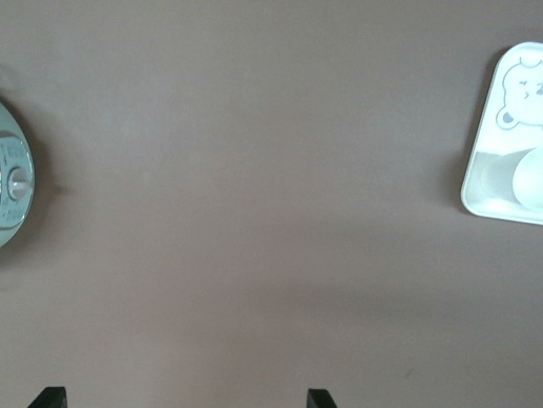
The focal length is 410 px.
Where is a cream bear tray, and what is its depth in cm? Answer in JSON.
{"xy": [504, 184], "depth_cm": 49.9}
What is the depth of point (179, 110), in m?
0.56
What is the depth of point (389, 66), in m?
0.53
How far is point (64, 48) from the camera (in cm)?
54.4
